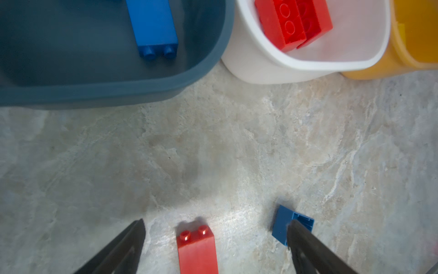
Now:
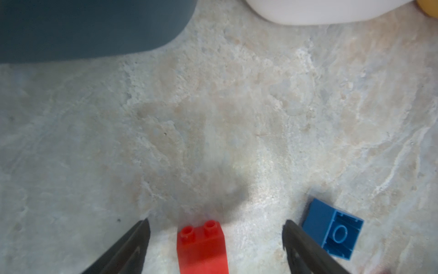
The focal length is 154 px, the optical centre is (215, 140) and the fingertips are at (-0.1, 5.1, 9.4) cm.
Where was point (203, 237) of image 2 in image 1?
[197, 240]
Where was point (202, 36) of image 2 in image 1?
[197, 89]
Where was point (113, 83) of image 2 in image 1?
[132, 121]
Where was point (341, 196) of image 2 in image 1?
[300, 203]
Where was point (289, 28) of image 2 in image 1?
[256, 85]
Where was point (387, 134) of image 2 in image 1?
[328, 155]
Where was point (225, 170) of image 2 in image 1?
[213, 185]
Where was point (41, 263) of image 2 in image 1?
[60, 269]
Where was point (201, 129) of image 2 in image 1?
[196, 154]
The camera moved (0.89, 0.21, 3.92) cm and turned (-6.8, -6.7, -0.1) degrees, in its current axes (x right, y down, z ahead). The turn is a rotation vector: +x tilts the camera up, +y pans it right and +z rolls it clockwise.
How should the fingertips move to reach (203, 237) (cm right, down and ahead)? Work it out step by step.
Match in image 1: (197, 240)
Lens distortion: small, but non-square pixels can throw off triangulation
Estimated depth ≈ 10.2 cm
Right of the camera ≈ -0.8 cm
Down from the camera ≈ 6.0 cm
From the fingertips = (right, down, depth) - fingertips = (-0.8, 6.0, 10.2) - (-0.1, 5.1, 9.4) = (-0.7, 0.9, 0.8) cm
Between the fingers? maybe
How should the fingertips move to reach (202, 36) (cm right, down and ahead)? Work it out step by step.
Match in image 1: (197, 89)
Lens distortion: small
Corrected for the turn = (197, 89) rotated by (6.8, 6.7, 0.1) degrees = (215, 68)
Parallax in y = 68 - 36 = 32 px
Pixels from centre = 68 - 140 = -72 px
Depth = (focal length · move down - pixels from centre · move ahead) / parallax = (154 · 0.21 - (-72) · 3.92) / 32 = (32.34 - (-282.24)) / 32 = 314.58 / 32 = 9.8 cm
Right of the camera ≈ -0.9 cm
Down from the camera ≈ -6.2 cm
From the fingertips = (right, down, depth) - fingertips = (-0.9, -6.2, 9.8) - (-0.1, 5.1, 9.4) = (-0.8, -11.3, 0.4) cm
Between the fingers? no
